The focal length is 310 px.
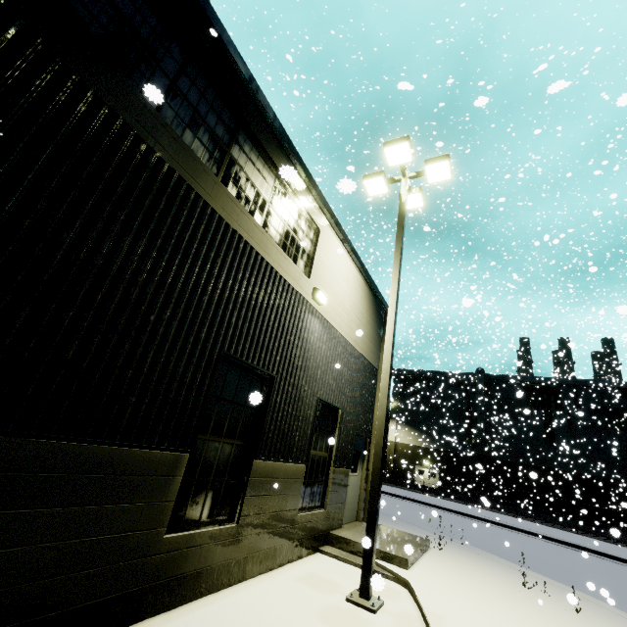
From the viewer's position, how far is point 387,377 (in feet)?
22.3

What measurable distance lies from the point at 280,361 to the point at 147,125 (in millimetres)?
4369

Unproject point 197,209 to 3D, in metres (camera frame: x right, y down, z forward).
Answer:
(-1.72, -1.54, 4.64)

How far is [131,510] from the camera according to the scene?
367 cm

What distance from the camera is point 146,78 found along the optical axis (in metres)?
4.14

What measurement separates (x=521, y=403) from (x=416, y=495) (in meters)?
23.9

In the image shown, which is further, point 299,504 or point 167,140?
point 299,504

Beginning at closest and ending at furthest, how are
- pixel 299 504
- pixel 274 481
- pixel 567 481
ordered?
pixel 274 481, pixel 299 504, pixel 567 481

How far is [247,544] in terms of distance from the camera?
5.38 m

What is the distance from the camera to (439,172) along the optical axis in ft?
28.6

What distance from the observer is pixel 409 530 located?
11352mm

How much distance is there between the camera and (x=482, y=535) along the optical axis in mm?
15070

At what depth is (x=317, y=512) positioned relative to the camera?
7.57 m

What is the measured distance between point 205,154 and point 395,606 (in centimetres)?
830

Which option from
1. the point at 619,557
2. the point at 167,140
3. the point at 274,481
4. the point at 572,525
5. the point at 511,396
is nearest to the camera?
the point at 167,140

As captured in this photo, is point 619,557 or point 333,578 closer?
point 333,578

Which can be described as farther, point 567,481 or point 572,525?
point 567,481

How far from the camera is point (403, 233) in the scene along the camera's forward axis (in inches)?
327

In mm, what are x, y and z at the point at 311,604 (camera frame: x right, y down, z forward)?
(-39, 4605, 4953)

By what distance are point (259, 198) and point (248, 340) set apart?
9.20 ft

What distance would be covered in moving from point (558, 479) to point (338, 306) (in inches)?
1709

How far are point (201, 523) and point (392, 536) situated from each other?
260 inches

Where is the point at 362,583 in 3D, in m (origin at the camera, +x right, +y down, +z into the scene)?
(0.86, 4.69, 5.45)
